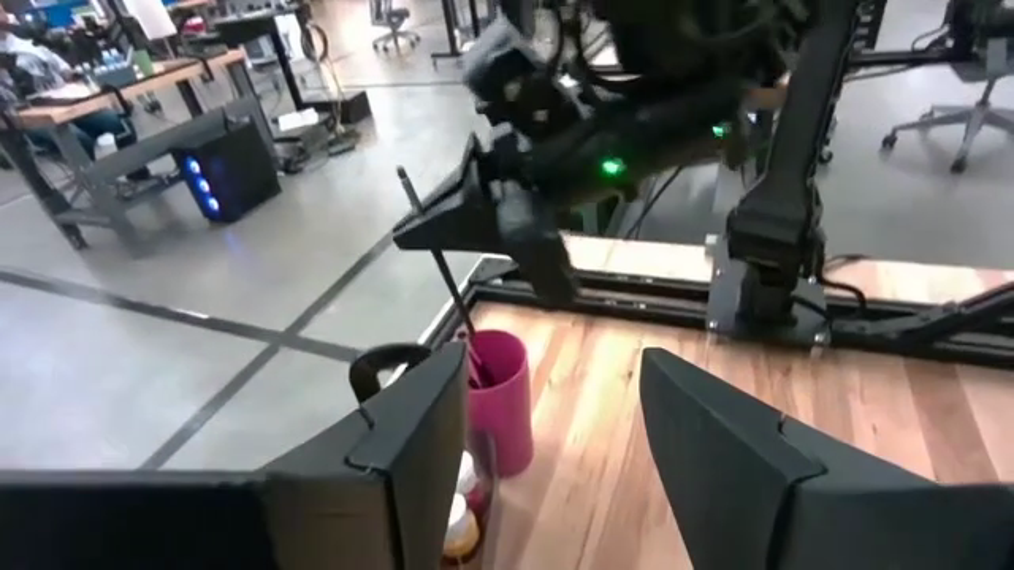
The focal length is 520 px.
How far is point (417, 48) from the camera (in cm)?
609.3
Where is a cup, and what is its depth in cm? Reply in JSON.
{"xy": [501, 401], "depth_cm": 42.0}
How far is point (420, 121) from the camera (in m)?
4.377
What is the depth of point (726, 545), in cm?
7.3
